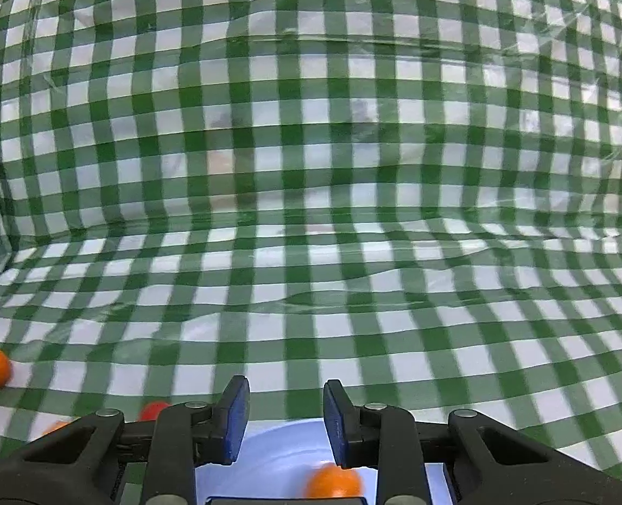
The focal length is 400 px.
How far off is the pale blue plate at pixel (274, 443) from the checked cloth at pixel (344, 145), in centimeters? 38.0 cm.
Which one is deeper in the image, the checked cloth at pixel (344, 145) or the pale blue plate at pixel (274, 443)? The checked cloth.
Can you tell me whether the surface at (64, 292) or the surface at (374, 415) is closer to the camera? The surface at (374, 415).
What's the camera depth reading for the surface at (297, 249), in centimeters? 48.1 cm.
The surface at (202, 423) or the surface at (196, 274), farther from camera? The surface at (196, 274).
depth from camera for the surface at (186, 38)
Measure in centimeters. 44.9 cm.
